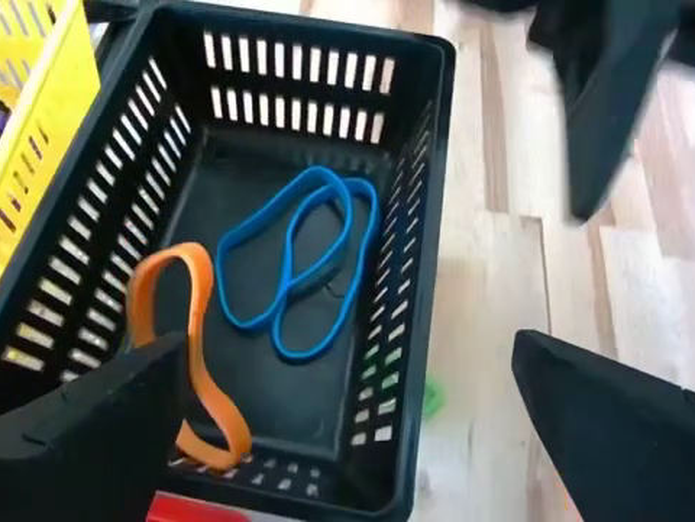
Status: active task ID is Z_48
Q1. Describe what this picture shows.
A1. A gripper's dark fingers are above a light wooden surface and a black slatted basket holding a blue rubber band and an orange one, with part of a yellow basket beside it.

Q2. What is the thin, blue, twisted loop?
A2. It looks like a rubber band.

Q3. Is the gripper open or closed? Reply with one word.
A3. Open

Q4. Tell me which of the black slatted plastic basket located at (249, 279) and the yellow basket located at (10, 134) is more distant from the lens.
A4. black slatted plastic basket

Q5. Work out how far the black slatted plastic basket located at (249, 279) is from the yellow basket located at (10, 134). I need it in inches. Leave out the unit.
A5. 3.7

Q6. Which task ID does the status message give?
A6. The active task ID is Z_48.

